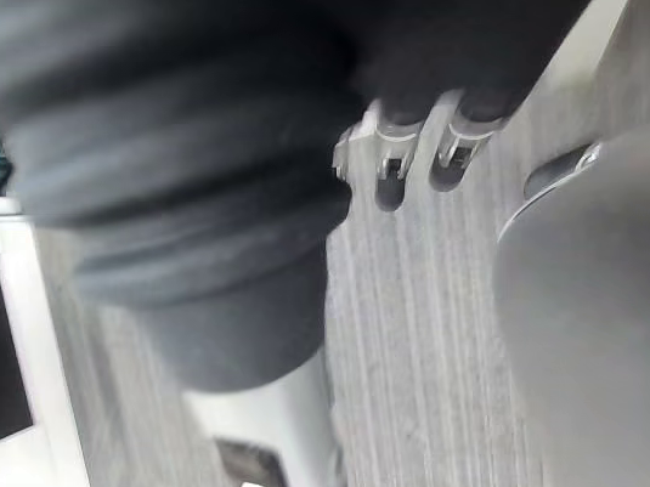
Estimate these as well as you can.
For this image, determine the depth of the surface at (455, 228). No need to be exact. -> 535 millimetres
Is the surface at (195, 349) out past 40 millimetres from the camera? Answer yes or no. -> Yes
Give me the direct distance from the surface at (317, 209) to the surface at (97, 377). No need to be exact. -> 1119 millimetres
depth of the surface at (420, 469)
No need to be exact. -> 609 millimetres
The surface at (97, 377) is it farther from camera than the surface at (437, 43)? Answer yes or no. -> Yes
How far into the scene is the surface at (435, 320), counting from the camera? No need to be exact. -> 565 millimetres
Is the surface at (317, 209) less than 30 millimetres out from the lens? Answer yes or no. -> No
